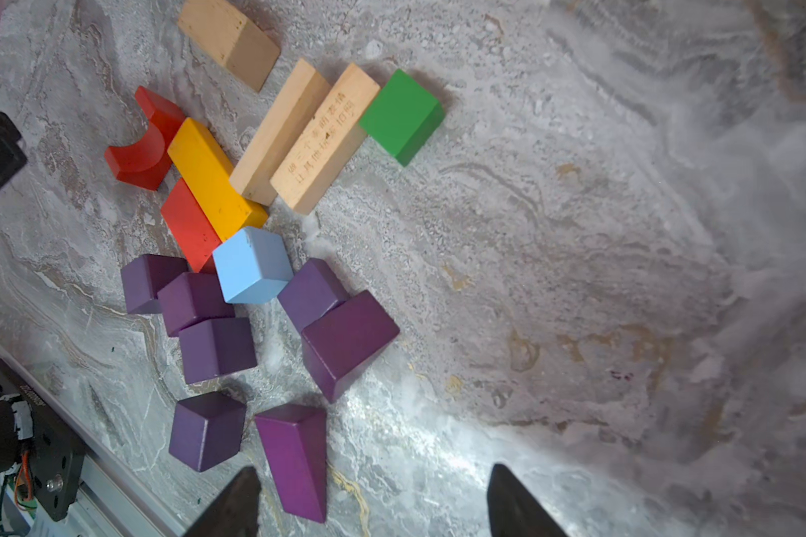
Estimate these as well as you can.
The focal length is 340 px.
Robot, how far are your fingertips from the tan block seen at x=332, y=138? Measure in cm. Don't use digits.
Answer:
Fifteen centimetres.
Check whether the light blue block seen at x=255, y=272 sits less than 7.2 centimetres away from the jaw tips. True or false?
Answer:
False.
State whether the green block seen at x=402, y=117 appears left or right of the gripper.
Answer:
Right.
